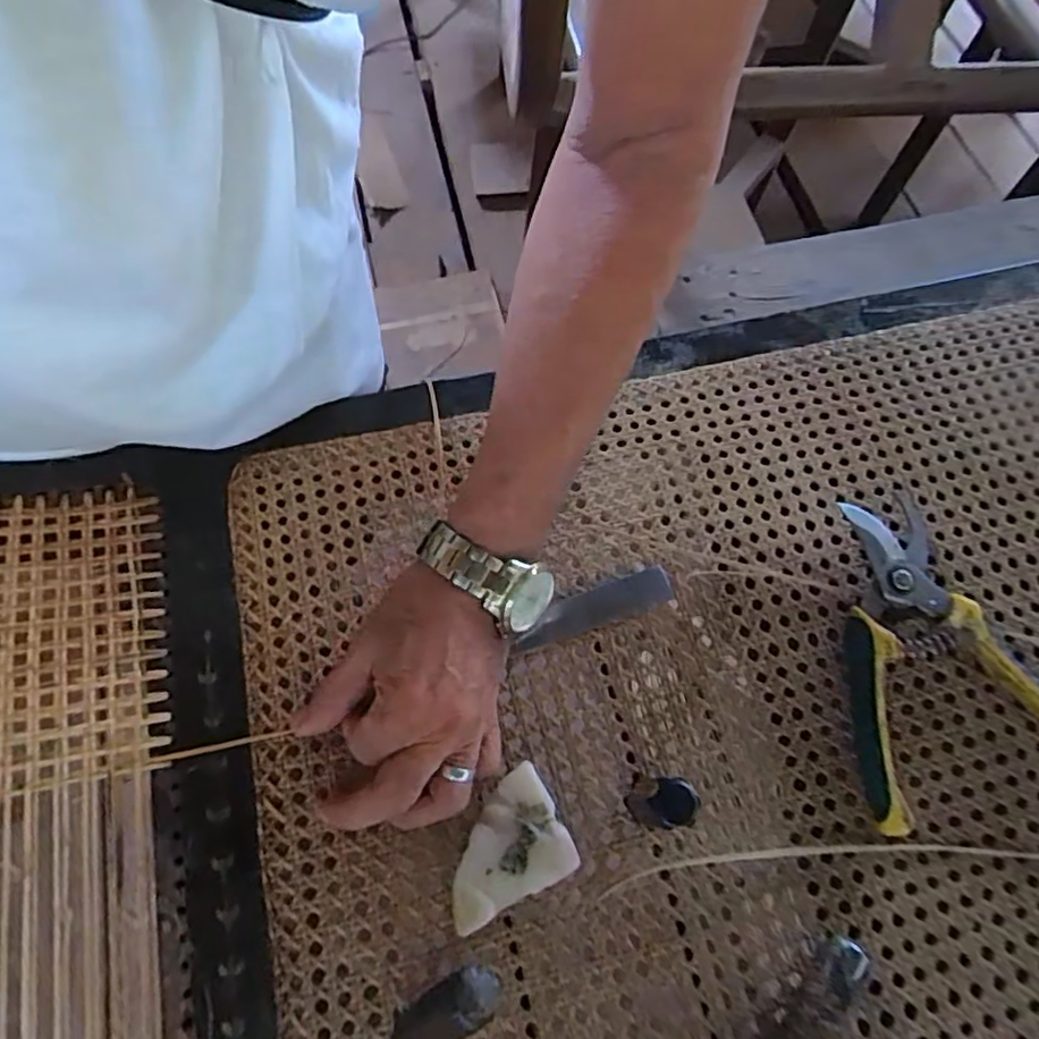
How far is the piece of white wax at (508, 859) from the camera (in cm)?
36.9
